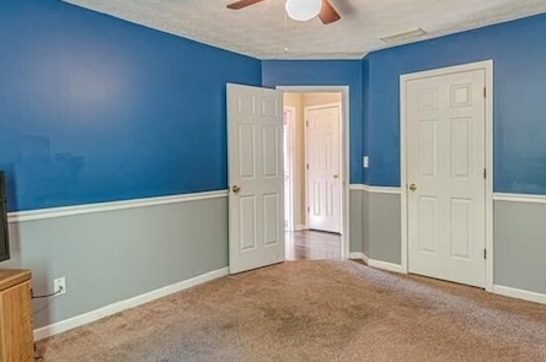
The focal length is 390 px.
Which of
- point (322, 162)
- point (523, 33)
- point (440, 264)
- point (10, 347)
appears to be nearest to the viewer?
point (10, 347)

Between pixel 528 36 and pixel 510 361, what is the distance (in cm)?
244

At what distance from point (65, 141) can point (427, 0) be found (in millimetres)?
2779

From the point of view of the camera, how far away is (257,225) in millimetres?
4245

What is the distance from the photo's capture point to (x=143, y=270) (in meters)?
3.32

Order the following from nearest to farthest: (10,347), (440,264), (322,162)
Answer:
1. (10,347)
2. (440,264)
3. (322,162)

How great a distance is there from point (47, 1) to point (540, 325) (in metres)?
4.08

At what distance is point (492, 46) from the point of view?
130 inches

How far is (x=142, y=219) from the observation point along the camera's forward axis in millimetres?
3290

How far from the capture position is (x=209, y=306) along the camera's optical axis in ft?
10.6

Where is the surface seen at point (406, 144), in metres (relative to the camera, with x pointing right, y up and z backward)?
(1.33, 0.37, -3.92)

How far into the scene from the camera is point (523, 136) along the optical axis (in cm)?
322

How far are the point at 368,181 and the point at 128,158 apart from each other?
97.9 inches

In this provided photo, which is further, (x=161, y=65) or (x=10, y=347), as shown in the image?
(x=161, y=65)

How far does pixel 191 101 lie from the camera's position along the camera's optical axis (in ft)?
11.9

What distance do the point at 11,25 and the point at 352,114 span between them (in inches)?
127

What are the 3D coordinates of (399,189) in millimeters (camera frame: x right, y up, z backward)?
(1277, -80, -4014)

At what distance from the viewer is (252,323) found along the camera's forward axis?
290cm

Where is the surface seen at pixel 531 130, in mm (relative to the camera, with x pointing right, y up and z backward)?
(2090, 413, -3173)

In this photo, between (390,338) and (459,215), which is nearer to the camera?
(390,338)

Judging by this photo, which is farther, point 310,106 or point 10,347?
point 310,106

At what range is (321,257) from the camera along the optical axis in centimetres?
470

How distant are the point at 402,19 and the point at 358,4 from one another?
548 mm
